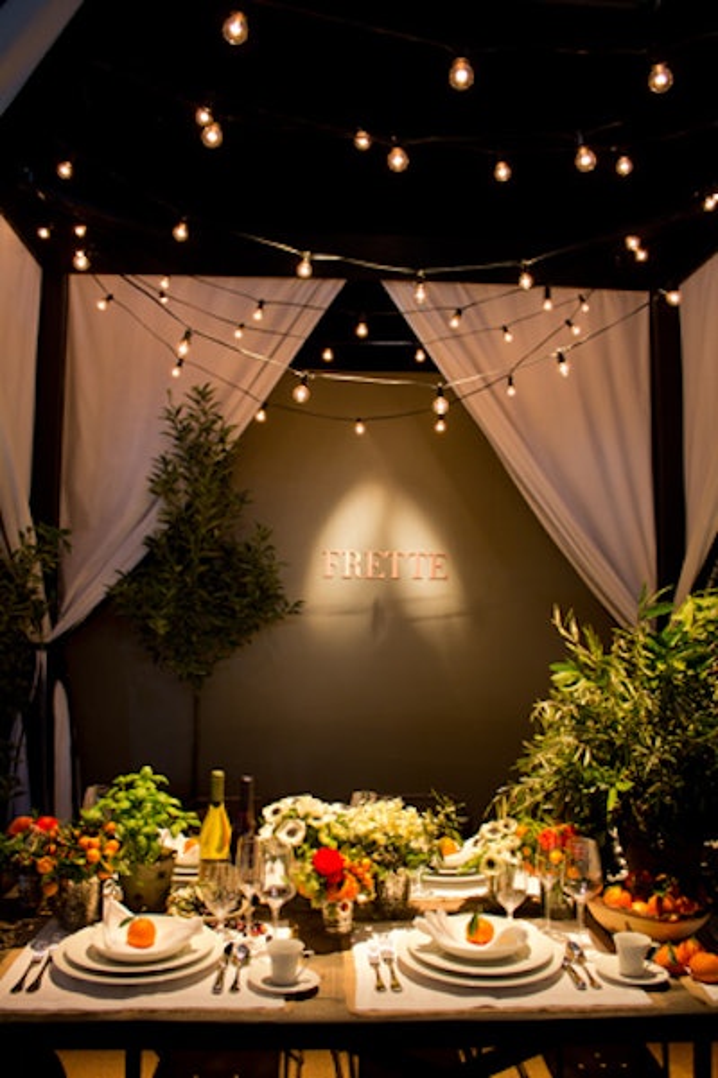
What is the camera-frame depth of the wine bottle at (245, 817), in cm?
282.6
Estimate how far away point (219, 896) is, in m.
2.316
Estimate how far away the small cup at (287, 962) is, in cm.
216.8
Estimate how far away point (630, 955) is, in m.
2.225
